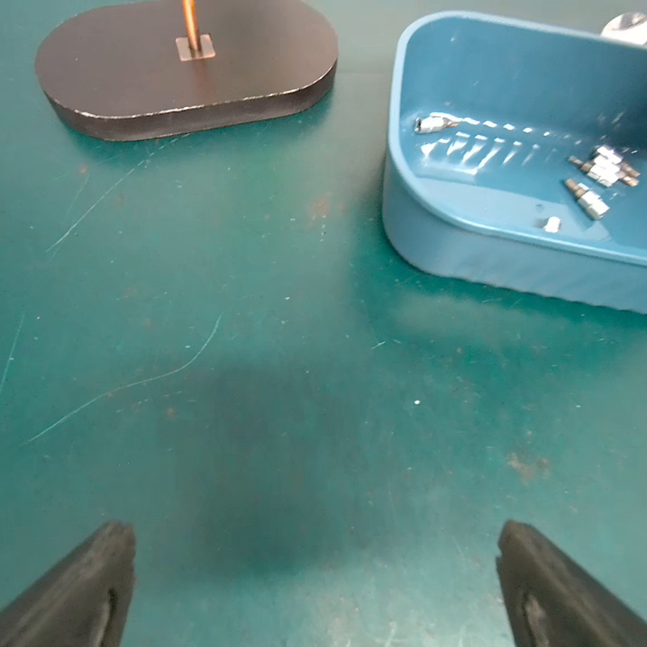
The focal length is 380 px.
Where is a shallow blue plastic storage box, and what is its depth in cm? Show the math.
Position in the image: (546, 276)
Edge pixels: (599, 305), (645, 44)
Apparent size = √((645 - 599)² + (305 - 44)²) = 265 px
Actual size ≈ 15.6 cm
Depth = focal length × actual size / apparent size = 380 × 15.6 / 265 = 22.4 cm
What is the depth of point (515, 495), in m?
0.192
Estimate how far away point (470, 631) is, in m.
0.168
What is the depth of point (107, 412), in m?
0.192
